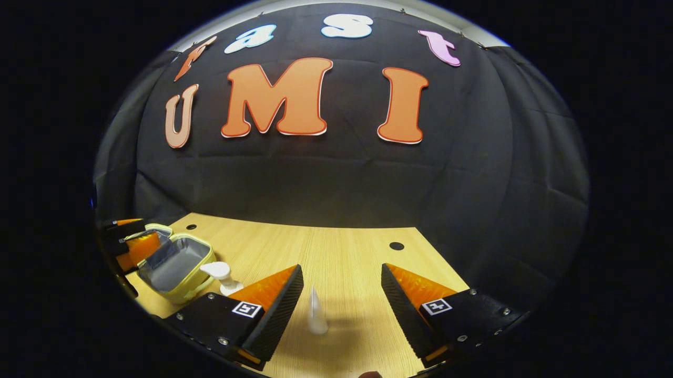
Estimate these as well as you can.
true distance the spot at pixel [208, 205] to the spot at pixel [351, 134] ... 64.2 centimetres
the spot at pixel [423, 280]–the spot at pixel [458, 211] distance ... 62.3 centimetres
3D distance between the spot at pixel [438, 266] and the spot at pixel [285, 129] ... 65.2 centimetres
the spot at pixel [423, 280] depth value ... 10.3 centimetres
lens-to-spot at pixel [285, 129] distance ... 44.6 centimetres
